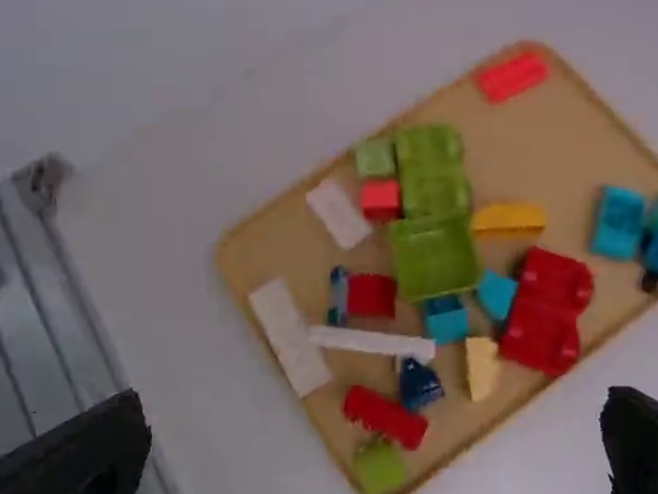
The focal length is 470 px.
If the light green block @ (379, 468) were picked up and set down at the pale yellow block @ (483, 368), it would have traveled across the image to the right.
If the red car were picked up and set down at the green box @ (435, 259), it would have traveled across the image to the left.
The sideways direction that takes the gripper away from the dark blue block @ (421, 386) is left.
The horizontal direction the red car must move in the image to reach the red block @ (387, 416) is left.
